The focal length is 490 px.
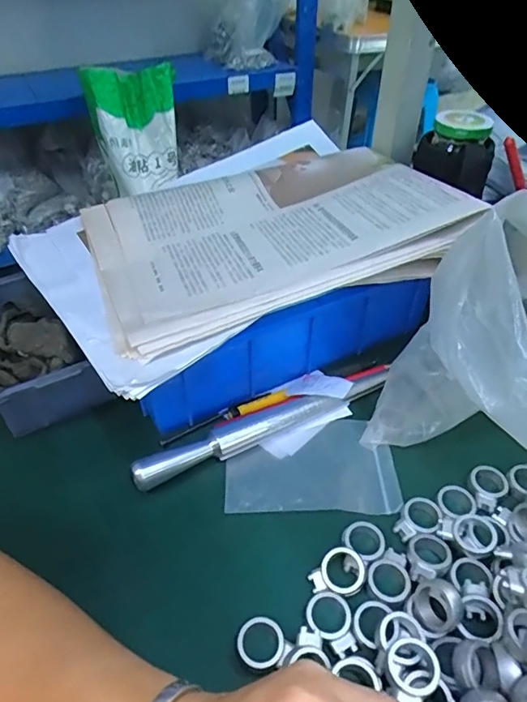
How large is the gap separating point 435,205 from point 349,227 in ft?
0.211

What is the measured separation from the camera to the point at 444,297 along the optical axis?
0.308 meters

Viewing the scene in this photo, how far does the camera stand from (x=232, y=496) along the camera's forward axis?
34.3 centimetres

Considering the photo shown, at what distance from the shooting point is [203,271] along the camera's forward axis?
36.2 cm

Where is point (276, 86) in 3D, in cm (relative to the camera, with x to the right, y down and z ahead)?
(4.2, -88.0, 163.4)

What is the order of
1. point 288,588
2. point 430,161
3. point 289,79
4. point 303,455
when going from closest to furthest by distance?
point 288,588 → point 303,455 → point 430,161 → point 289,79

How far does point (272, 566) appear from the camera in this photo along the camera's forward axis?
0.306m

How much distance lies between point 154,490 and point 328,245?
218mm

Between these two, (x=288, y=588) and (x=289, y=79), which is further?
(x=289, y=79)

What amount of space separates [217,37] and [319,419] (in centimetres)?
162.4

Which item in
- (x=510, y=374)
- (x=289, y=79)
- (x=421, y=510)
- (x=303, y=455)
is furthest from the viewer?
(x=289, y=79)

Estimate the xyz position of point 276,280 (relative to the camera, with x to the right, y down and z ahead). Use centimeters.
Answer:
(0.9, -4.9, 34.2)

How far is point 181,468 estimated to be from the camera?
348mm

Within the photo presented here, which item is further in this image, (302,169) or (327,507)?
(302,169)

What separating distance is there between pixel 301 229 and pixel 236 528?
22.8 centimetres

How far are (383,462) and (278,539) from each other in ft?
0.337

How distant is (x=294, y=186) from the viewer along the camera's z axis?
437mm

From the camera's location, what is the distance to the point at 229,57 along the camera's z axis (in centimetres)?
154.2

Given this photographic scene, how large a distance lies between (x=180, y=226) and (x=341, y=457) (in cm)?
22.7

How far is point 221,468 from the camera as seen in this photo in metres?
0.362

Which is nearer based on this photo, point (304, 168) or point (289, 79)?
point (304, 168)

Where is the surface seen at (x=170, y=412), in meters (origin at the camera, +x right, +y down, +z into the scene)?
(-0.072, 0.048, 0.383)

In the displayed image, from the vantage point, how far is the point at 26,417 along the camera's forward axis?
37.2 centimetres
